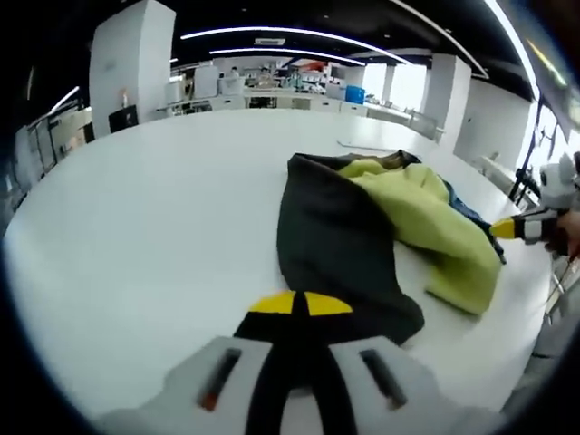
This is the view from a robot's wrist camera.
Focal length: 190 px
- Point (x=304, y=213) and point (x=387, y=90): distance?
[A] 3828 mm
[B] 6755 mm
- B
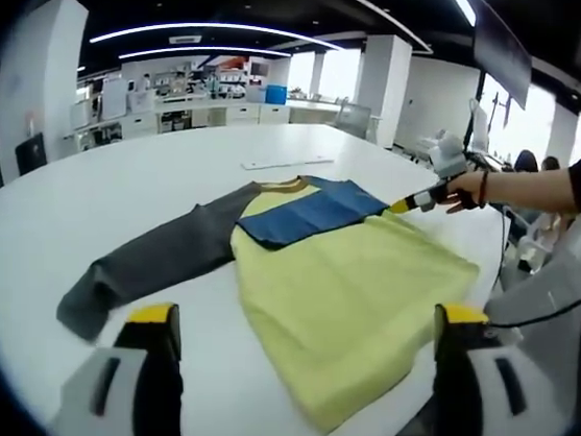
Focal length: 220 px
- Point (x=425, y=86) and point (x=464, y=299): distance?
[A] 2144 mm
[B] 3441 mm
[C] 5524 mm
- C
